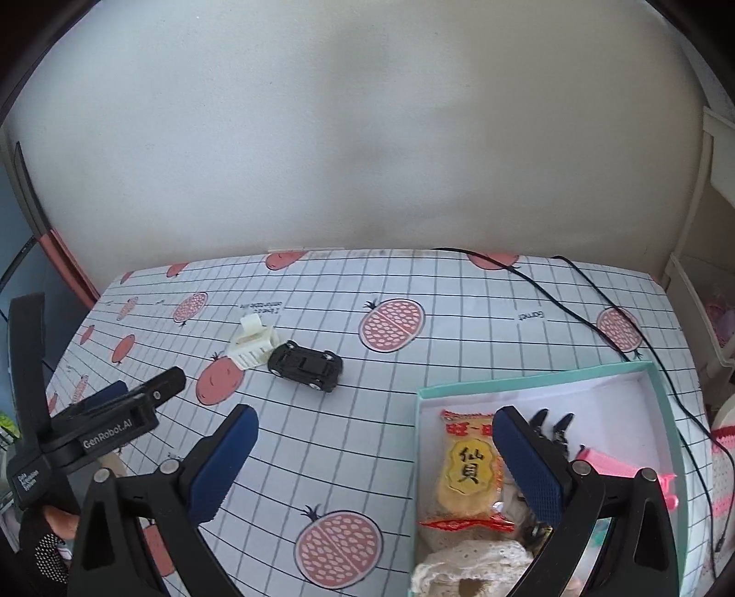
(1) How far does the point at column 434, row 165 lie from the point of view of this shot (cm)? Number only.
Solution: 33.1
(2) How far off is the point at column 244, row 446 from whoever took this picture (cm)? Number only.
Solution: 8.9
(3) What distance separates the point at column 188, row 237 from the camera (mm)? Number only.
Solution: 530
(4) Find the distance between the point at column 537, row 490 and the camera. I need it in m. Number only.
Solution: 0.065
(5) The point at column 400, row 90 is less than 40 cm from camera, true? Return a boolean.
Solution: true
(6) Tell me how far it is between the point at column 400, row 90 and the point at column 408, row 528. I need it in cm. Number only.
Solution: 44.4
